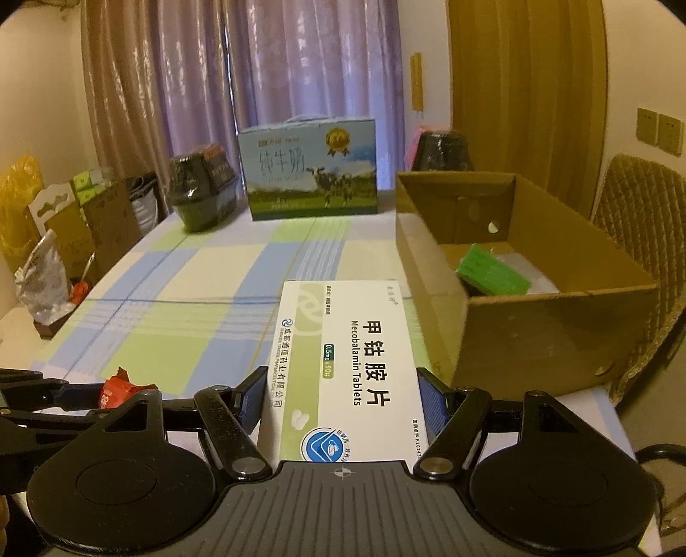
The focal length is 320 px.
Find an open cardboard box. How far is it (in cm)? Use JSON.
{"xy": [553, 317], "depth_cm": 19.8}
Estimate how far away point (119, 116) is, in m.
1.313
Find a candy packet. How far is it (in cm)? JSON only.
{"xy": [115, 390], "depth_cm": 17.1}
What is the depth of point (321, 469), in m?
0.058
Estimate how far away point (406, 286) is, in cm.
43.9
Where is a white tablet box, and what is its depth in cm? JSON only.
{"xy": [347, 364], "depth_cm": 13.3}
